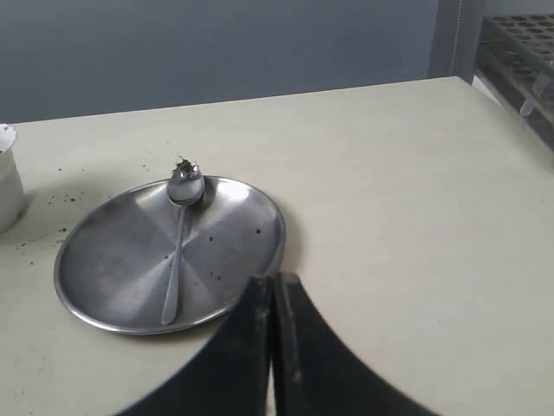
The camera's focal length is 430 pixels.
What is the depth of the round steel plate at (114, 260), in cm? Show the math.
Real span: about 20.4 cm
Edge pixels: (57, 293), (282, 218)
Span in pixels = sqrt((282 - 57)^2 + (293 - 218)^2) = 237 px
Distance from the camera = focal length * real span / span in pixels = 430 * 20.4 / 237 = 37.0 cm
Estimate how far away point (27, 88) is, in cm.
84.7
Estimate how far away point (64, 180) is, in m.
0.532
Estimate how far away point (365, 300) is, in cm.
34.8
